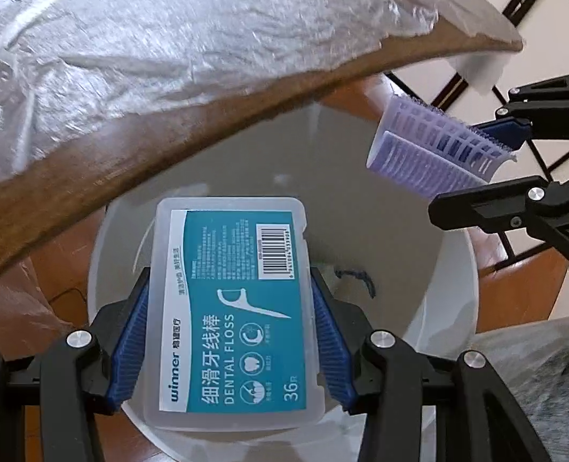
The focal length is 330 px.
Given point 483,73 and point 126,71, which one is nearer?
point 126,71

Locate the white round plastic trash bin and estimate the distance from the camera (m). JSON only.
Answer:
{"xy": [452, 278], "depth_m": 0.249}

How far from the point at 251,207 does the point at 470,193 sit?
0.089 metres

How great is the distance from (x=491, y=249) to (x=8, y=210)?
1486 mm

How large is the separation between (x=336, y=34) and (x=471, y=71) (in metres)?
0.351

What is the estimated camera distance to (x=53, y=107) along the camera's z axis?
105mm

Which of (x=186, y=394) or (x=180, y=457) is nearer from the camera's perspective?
(x=186, y=394)

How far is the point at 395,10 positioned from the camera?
0.190 meters

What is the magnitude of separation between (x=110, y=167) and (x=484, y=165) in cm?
16.1

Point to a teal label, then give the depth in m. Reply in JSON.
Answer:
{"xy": [234, 315], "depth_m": 0.090}

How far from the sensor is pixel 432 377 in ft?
0.241

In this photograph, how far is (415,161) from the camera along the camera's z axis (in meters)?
0.138

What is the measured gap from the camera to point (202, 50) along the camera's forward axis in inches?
5.24

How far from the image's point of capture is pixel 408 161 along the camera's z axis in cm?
13.9

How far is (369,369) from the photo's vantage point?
0.075 meters

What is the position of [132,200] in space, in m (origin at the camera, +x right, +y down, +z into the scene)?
(-0.091, -0.017, 0.183)

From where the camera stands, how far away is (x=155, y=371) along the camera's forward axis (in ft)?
0.263

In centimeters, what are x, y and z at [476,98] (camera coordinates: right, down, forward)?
(75.7, -46.8, 102.4)

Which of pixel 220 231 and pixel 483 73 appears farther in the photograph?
pixel 483 73
